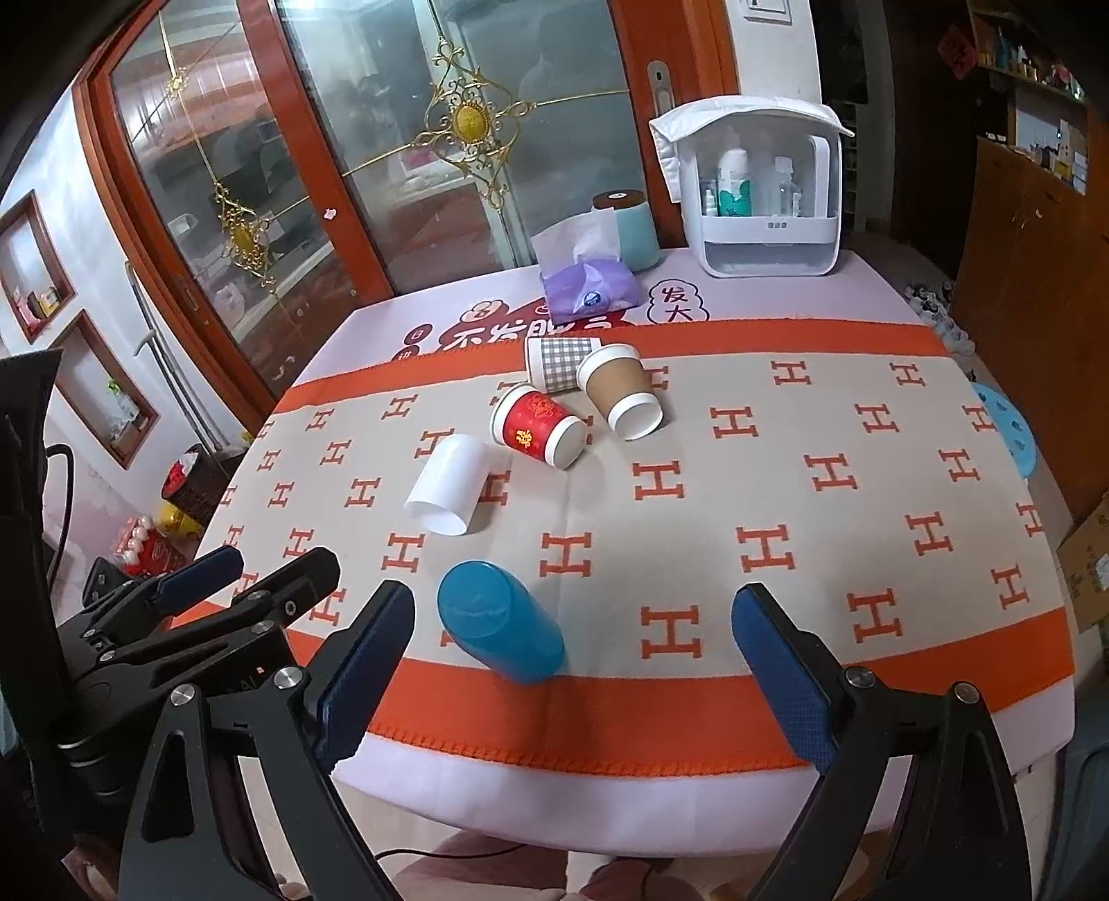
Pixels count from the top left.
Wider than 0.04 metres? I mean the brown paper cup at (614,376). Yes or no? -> yes
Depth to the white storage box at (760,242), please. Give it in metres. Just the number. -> 0.562
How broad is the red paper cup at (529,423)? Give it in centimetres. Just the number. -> 6.3
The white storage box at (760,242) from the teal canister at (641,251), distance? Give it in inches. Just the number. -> 8.5
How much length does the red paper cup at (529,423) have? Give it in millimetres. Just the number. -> 99
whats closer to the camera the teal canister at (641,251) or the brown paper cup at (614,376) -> brown paper cup
